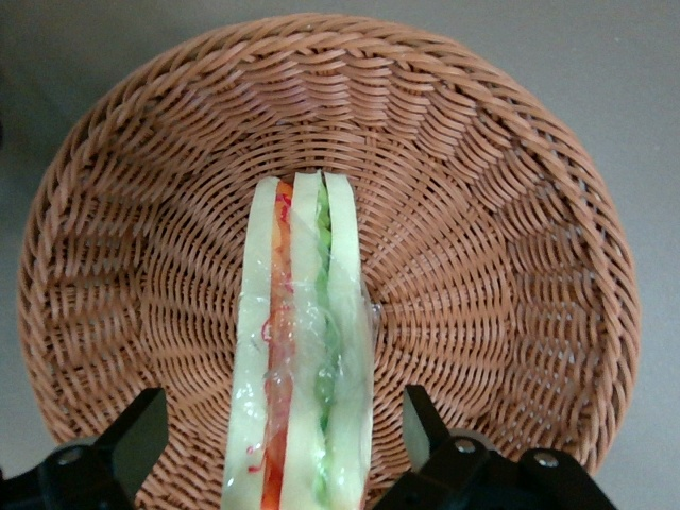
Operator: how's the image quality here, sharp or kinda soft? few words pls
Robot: a bit soft and grainy
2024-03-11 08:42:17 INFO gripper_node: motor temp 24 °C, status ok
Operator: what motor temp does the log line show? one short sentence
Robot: the motor temp is 24 °c.
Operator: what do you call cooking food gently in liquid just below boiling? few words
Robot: simmering
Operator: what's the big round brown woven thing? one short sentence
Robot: it's a wicker basket.
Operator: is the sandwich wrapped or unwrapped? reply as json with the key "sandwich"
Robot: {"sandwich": "wrapped"}
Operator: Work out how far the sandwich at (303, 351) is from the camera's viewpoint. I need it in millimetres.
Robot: 149
